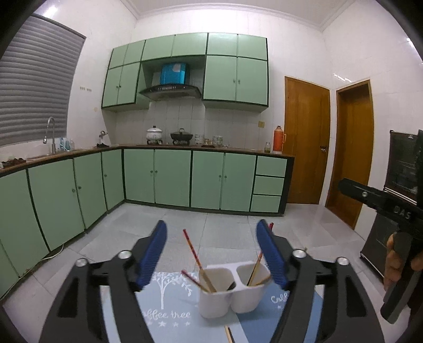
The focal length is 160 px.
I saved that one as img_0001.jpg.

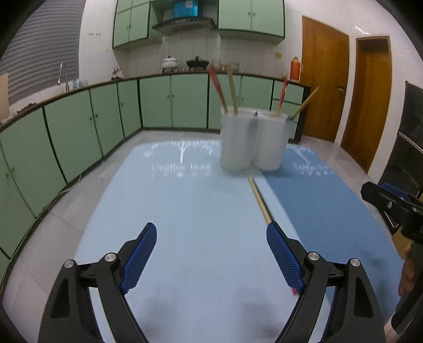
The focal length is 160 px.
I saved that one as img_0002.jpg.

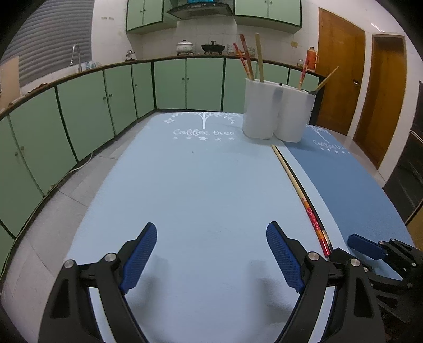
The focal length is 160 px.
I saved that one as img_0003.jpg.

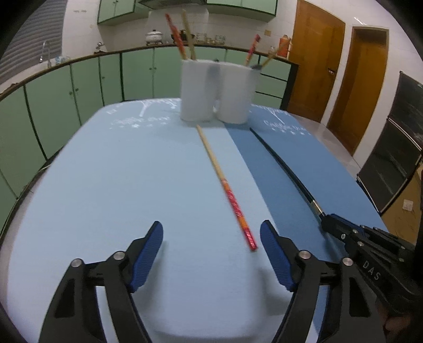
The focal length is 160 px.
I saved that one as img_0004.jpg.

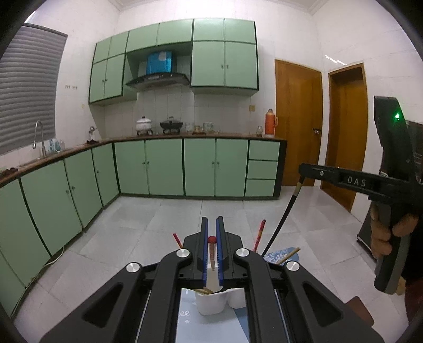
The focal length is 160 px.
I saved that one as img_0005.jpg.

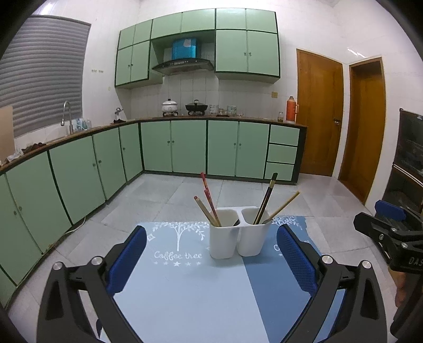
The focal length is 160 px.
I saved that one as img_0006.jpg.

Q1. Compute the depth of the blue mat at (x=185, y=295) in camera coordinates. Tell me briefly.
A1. Somewhere near 0.29 m.

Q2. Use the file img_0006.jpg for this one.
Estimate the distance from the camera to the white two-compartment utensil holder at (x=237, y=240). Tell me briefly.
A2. Roughly 0.40 m.

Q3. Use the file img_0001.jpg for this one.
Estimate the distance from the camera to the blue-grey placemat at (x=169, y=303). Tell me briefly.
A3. That's 0.30 m.

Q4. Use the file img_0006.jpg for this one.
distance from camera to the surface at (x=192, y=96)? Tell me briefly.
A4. Depth: 2.23 m.

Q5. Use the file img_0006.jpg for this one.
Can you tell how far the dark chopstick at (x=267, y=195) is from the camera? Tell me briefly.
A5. The depth is 0.40 m.

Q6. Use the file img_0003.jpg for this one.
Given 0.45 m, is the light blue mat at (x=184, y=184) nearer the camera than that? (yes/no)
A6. Yes.

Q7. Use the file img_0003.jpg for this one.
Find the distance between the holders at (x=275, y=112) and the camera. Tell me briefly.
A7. Looks like 0.29 m.

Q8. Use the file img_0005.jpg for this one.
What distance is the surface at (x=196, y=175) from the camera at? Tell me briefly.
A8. The camera is 1.90 m from the surface at (x=196, y=175).

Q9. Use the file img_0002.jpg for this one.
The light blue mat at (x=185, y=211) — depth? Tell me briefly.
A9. Somewhere near 0.25 m.

